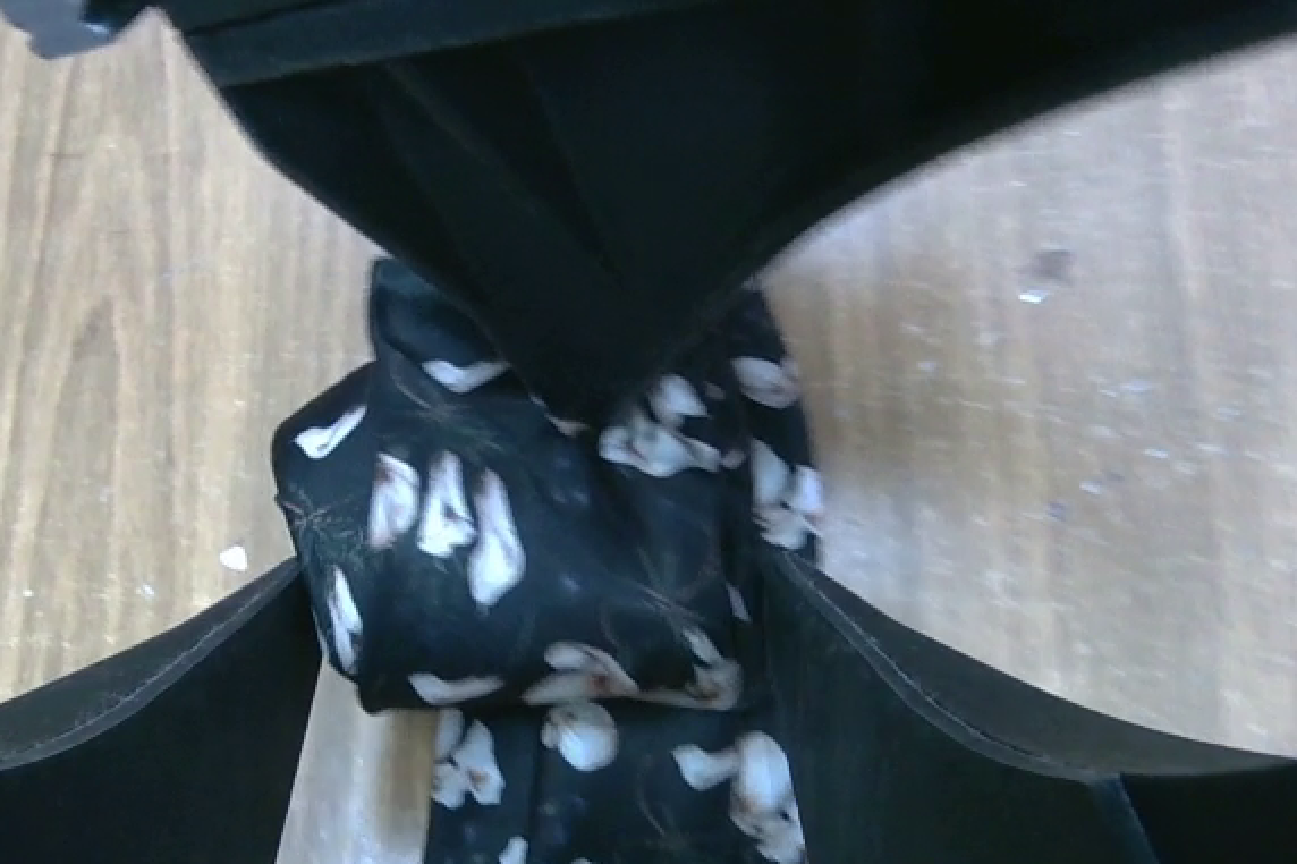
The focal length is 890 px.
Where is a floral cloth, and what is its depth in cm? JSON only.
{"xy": [538, 577], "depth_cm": 12.7}
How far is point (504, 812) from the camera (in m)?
0.157
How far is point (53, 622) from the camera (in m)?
0.184
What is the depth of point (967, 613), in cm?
15.6
